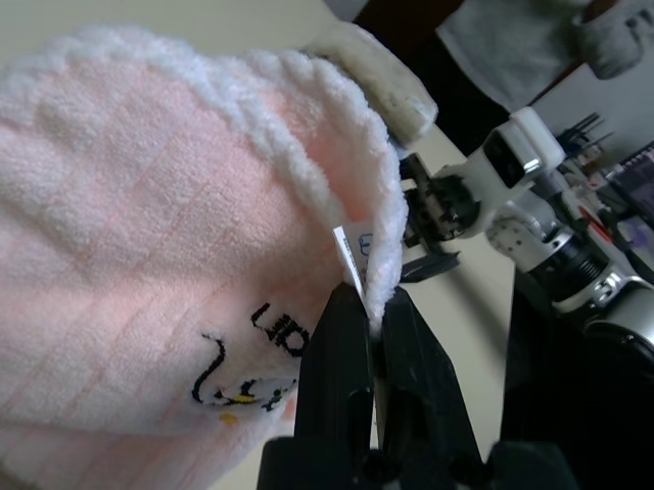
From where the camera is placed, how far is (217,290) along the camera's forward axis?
0.17m

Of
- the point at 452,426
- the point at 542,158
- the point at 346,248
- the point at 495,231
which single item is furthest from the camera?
the point at 495,231

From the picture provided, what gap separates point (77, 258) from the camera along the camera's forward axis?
0.512 feet

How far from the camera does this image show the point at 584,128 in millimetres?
1986

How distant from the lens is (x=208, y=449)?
0.571 feet

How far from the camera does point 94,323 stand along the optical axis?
0.510ft

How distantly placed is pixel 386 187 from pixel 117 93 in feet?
0.37

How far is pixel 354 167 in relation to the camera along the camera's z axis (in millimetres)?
171

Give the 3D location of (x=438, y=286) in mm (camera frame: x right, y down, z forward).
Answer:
(119, 39, 432)

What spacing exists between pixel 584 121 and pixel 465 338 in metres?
2.06

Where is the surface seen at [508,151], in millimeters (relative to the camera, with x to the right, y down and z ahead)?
(127, -69, 283)

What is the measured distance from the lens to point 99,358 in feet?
0.51

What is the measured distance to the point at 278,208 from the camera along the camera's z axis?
0.574 feet

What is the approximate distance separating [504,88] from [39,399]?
1.08m

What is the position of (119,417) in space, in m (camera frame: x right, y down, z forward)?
(-0.081, 0.066, 0.157)

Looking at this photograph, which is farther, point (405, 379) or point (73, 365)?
point (73, 365)

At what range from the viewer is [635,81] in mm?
1813

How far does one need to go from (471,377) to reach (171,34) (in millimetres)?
429

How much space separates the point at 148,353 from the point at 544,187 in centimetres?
33.3

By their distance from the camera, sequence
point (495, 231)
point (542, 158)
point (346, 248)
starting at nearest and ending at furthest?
point (346, 248), point (542, 158), point (495, 231)

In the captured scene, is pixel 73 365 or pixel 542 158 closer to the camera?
pixel 73 365

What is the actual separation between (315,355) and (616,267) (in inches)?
13.50

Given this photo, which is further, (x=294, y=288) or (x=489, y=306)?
(x=489, y=306)
